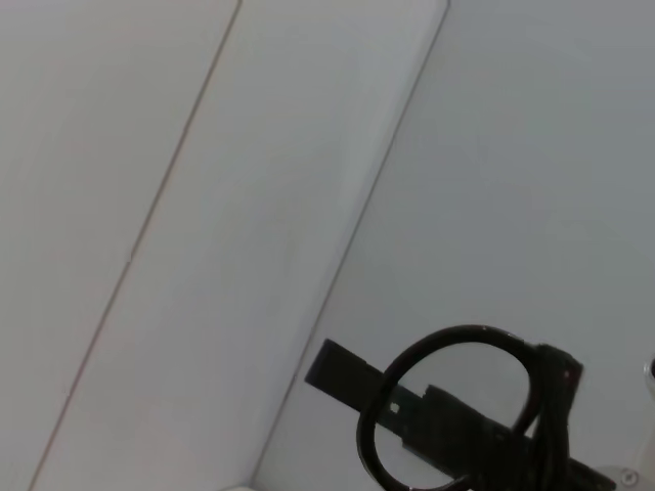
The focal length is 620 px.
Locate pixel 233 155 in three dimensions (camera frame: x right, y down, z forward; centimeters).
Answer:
(-6.9, -7.4, 49.9)

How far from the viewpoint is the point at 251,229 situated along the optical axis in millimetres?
567

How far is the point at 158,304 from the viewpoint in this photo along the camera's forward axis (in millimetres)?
484

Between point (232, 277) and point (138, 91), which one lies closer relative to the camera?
point (138, 91)

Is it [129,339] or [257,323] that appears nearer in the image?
[129,339]

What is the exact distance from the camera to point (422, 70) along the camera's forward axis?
2.585 feet

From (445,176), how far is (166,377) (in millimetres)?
413

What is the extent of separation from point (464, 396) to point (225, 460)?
280 mm

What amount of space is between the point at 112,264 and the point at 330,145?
292 mm

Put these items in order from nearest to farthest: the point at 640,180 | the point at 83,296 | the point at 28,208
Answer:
the point at 28,208 < the point at 83,296 < the point at 640,180

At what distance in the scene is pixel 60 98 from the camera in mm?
338

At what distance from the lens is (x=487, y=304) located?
720 mm

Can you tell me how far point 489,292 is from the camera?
28.42 inches

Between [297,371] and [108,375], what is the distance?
35.9cm

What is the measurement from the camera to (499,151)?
74.0 centimetres

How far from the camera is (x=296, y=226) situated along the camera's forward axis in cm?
64.6

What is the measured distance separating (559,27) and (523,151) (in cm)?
15.3

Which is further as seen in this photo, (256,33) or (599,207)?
(599,207)

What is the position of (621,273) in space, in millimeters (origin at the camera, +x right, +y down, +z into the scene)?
(323, 27, 675)

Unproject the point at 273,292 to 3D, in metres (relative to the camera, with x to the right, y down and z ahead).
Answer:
(-0.050, 0.046, 0.657)

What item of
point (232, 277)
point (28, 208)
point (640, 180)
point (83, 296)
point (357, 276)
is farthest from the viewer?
point (357, 276)

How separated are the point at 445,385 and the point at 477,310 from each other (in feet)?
0.309

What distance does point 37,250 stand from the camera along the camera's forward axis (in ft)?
1.185
